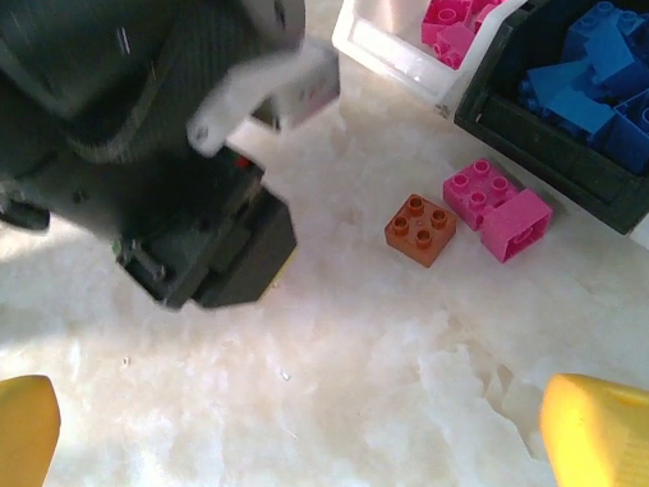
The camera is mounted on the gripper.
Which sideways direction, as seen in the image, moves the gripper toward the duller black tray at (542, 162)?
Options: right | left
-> right
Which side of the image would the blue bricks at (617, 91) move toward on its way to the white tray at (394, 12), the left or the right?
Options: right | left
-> left
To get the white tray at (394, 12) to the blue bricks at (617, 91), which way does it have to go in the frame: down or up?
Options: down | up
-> down
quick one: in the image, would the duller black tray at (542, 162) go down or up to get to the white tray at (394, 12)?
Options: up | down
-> up
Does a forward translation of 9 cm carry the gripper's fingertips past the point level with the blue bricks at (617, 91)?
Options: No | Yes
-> No
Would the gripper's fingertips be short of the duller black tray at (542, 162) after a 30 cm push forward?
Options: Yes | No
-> No
